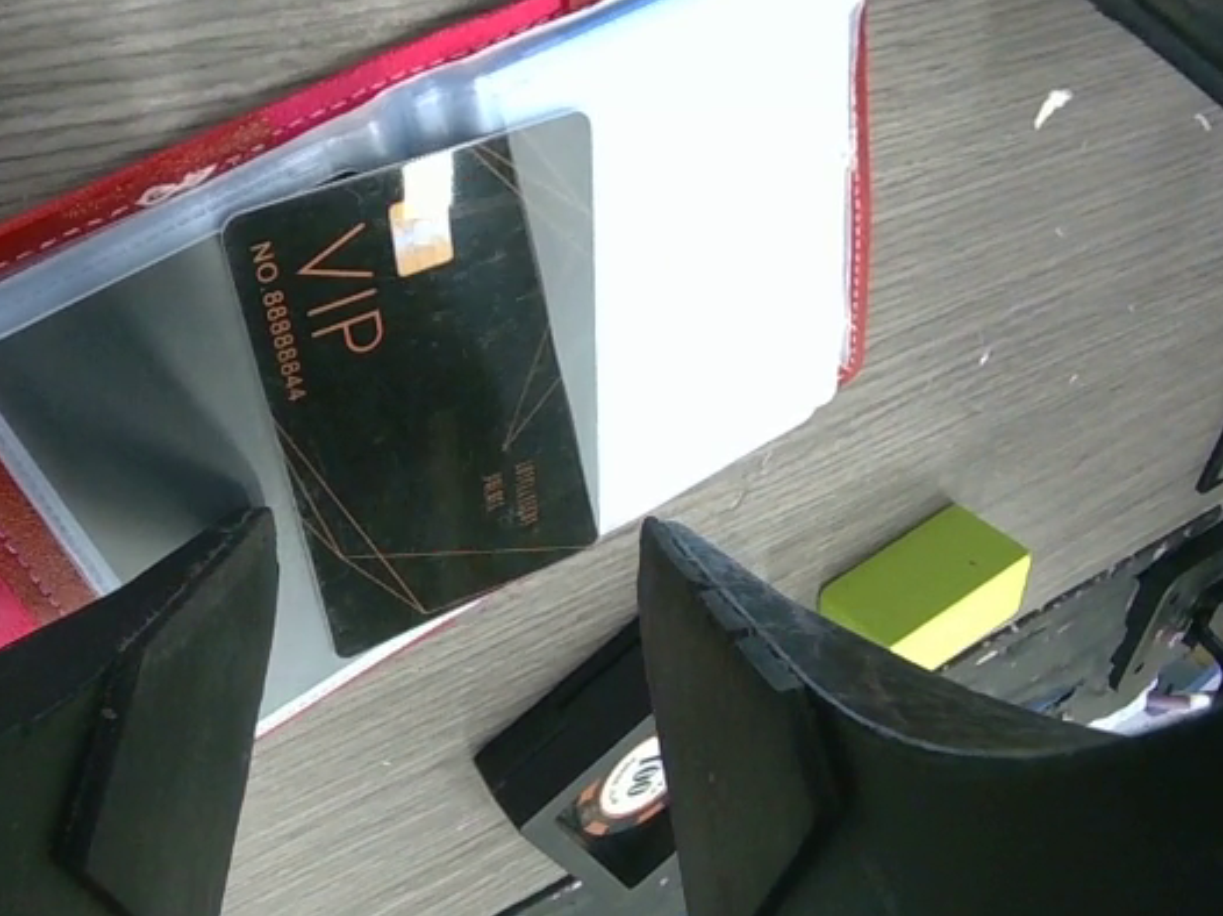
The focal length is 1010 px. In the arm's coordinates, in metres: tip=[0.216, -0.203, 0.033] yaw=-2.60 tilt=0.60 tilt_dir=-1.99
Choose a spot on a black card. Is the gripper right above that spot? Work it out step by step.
Black card: pixel (384, 266)
Going straight down, the gripper lands at: (408, 485)
Gap right in the image ~ -0.003 m
Gap up in the image ~ 0.038 m
Image right, in the arm's axes = (cos(yaw), sin(yaw)) = (cos(-2.60), sin(-2.60)) = (-0.857, -0.516)
Image up, in the arm's axes = (-sin(yaw), cos(yaw)) = (0.516, -0.857)
Move = gap right * image right + gap up * image up = -0.003 * (-0.857, -0.516) + 0.038 * (0.516, -0.857) = (0.022, -0.031) m
Goal = tip + move = (0.216, -0.203) + (0.022, -0.031) = (0.238, -0.234) m
Distance to move = sqrt(0.022**2 + (-0.031)**2) = 0.038 m
Lined up (within 0.02 m)? 0.038 >= 0.02, so no
